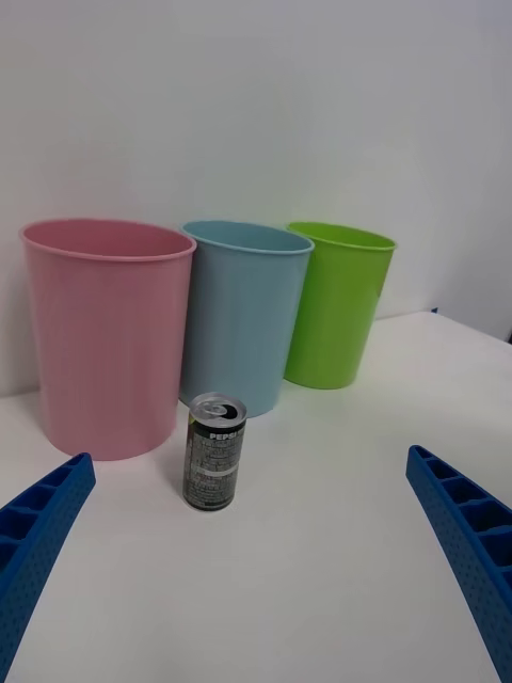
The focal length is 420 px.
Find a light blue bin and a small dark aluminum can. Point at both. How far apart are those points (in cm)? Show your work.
Light blue bin: at (240, 313), depth ≈ 47.7 cm
Small dark aluminum can: at (214, 453), depth ≈ 36.9 cm
Gap in the image plane ≈ 13.2 cm
Depth gap = 47.7 - 36.9 = 10.8 cm
Distance = sqrt(gap in the image plane^2 + depth gap^2) = sqrt(13.2^2 + 10.8^2) = 17.1 cm
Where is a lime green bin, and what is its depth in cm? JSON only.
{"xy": [335, 302], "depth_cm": 58.3}
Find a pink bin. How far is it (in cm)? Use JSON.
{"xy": [105, 334], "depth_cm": 38.2}
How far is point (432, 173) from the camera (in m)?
0.81
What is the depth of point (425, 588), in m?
0.35
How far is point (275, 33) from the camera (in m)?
0.52
